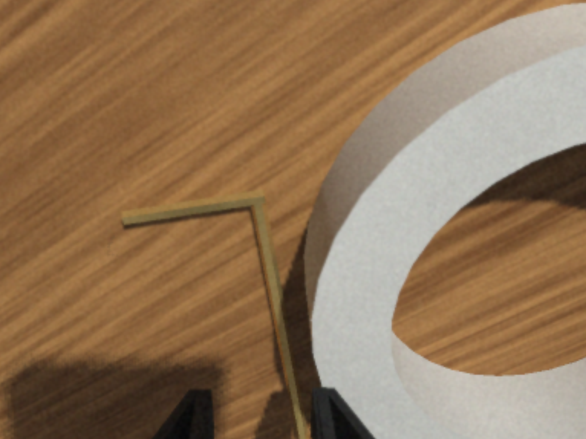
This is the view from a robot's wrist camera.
The TCP must translate sideways to align with the roll of tape at pixel (x=416, y=187), by 0.026m to the right.
The along-axis distance from the fingertips to the hex key at pixel (x=270, y=277) works out to 0.022m.
To center the hex key at pixel (x=270, y=277) on the tool axis, the gripper moves 0.002m to the right and 0.020m up.
The displacement from the fingertips to the surface at (x=308, y=178) in the end-effector frame is 0.010m to the right, 0.044m up and 0.024m forward.
The TCP, moving up or down in the tool frame to center on the roll of tape at pixel (x=416, y=187), needs to go 0.051m up.
